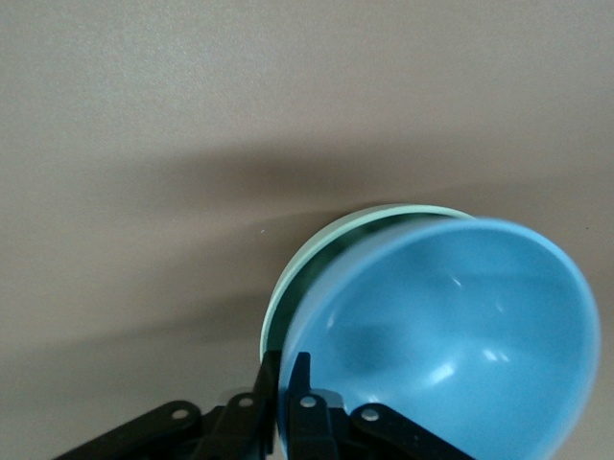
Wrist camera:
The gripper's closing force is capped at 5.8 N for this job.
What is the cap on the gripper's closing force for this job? The closing force is capped at 5.8 N.
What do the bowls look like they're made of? They look like they're made of smooth, slightly shiny plastic.
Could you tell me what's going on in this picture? A black robotic gripper is at the rims of a light blue bowl and a pale green bowl, above a plain beige surface.
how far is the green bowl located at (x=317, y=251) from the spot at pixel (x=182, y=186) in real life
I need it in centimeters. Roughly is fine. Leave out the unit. 8
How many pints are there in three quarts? There are six pints in three quarts.
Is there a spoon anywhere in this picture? No, there is no spoon in view.
